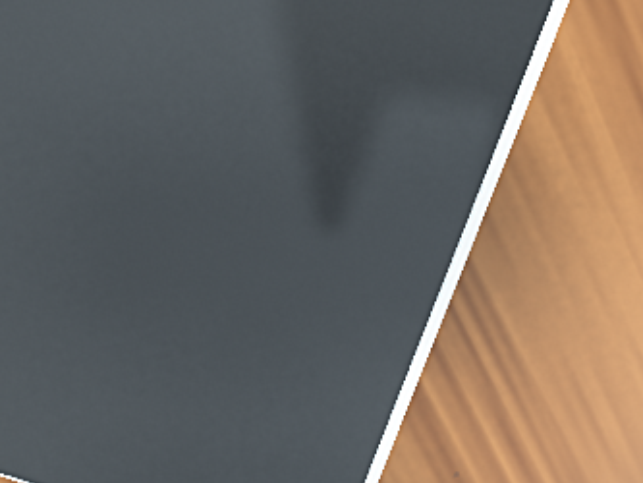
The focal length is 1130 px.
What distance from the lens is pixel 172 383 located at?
0.173 m

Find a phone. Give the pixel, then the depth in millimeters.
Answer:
(253, 95), 151 millimeters

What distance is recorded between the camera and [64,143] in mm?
159

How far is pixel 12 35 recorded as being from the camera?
153 mm

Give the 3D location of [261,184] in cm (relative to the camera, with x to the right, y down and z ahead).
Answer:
(-0.8, -0.8, 15.6)

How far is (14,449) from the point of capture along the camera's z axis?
183 millimetres

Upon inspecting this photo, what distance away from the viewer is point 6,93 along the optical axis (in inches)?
6.18

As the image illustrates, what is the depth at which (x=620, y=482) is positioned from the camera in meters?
0.177

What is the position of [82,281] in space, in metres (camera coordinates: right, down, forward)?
(-0.034, 0.006, 0.168)

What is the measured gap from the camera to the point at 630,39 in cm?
14.7

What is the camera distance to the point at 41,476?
0.604ft
